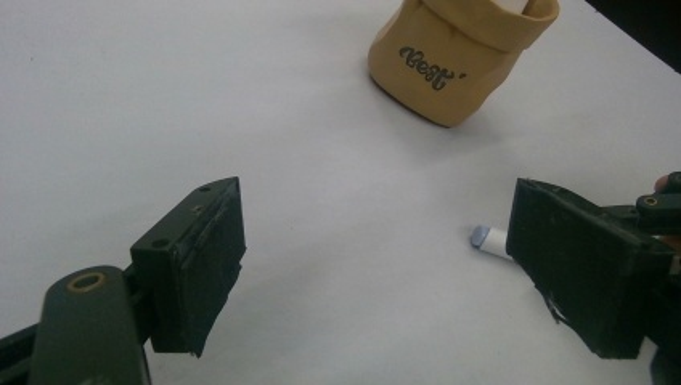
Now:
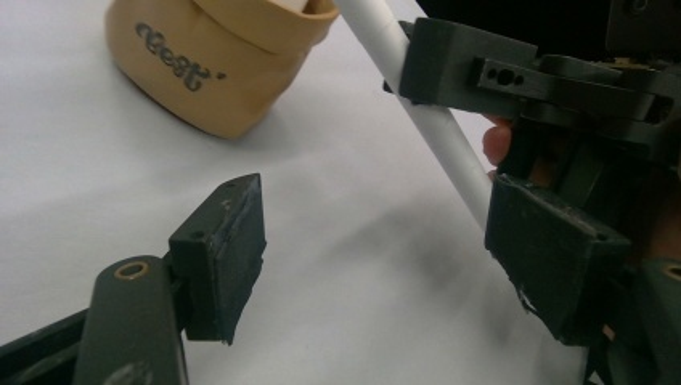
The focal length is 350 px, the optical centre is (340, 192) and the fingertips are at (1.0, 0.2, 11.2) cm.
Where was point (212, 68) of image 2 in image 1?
[457, 70]
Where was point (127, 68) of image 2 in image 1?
[384, 82]
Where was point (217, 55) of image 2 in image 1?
[463, 60]
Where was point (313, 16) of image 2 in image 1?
[542, 19]
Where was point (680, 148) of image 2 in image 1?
out of view
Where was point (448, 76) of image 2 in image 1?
out of view
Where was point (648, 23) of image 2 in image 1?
out of view
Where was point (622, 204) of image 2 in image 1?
out of view
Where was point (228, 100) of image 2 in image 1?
[463, 94]
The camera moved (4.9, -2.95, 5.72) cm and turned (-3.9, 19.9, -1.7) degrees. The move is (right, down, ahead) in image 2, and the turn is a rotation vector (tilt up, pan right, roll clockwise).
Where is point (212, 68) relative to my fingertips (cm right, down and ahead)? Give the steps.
In image 1: (457, 70)
Lens distortion: small
Corrected for the turn = (457, 70) rotated by (3.9, -19.9, 1.7) degrees = (336, 52)
Parallax in x = 336 - 212 = 124 px
Pixels from centre = 336 - 340 = -4 px
Depth = (focal length * move right - pixels from centre * move ahead) / parallax = (350 * 4.9 - (-4) * 5.72) / 124 = (1715 - (-22.88)) / 124 = 1737.88 / 124 = 14.0 cm
Right of the camera = (x - centre x) * depth / focal length = (212 - 340) * 14.0 / 350 = -5.1 cm
Down from the camera = (y - centre y) * depth / focal length = (68 - 192) * 14.0 / 350 = -5.0 cm
From the fingertips = (right, down, depth) - fingertips = (-5.1, -5.0, 14.0) - (1.0, 0.2, 11.2) = (-6.1, -5.2, 2.8) cm
Would the fingertips close on that exact spot? no
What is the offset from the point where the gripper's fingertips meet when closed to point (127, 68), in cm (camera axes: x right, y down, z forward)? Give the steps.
In image 1: (384, 82)
Lens distortion: small
Corrected for the turn = (384, 82) rotated by (3.9, -19.9, 1.7) degrees = (264, 53)
Parallax in x = 264 - 127 = 137 px
Pixels from centre = 264 - 340 = -76 px
Depth = (focal length * move right - pixels from centre * move ahead) / parallax = (350 * 4.9 - (-76) * 5.72) / 137 = (1715 - (-434.72)) / 137 = 2149.72 / 137 = 15.7 cm
Right of the camera = (x - centre x) * depth / focal length = (127 - 340) * 15.7 / 350 = -9.6 cm
Down from the camera = (y - centre y) * depth / focal length = (68 - 192) * 15.7 / 350 = -5.6 cm
From the fingertips = (right, down, depth) - fingertips = (-9.6, -5.6, 15.7) - (1.0, 0.2, 11.2) = (-10.6, -5.8, 4.5) cm
Would the fingertips close on that exact spot? no
